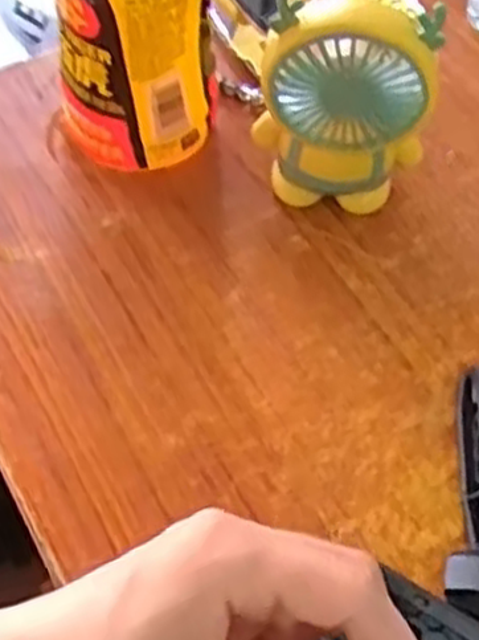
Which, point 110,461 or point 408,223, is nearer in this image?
point 110,461

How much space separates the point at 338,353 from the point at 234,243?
0.07m

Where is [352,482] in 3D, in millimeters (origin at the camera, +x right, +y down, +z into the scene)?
(42, 60, 345)

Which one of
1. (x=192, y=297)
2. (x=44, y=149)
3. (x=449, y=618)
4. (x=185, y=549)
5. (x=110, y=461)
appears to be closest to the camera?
(x=185, y=549)

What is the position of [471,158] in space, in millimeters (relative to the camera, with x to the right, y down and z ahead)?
(111, -77, 435)

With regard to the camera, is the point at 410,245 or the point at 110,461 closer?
the point at 110,461

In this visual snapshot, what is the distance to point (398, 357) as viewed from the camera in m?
0.37

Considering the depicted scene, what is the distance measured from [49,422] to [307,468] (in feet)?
0.33

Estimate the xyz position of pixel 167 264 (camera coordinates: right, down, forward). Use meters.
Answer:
(-0.031, -0.024, 0.395)

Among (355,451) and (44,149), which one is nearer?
(355,451)

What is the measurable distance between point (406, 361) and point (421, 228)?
0.07 metres

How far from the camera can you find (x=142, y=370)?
369 millimetres

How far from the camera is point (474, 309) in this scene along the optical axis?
38.7 centimetres

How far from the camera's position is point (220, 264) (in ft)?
1.30

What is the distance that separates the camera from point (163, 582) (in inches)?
9.21

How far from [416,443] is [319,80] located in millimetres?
143

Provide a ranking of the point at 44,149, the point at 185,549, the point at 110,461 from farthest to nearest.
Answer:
the point at 44,149
the point at 110,461
the point at 185,549

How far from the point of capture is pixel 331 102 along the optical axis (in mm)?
354

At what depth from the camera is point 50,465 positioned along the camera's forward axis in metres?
0.35

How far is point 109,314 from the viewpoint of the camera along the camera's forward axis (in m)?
0.38

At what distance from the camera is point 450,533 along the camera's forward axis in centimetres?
33.6

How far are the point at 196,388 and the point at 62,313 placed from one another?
0.07 m

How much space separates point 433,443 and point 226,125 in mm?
182
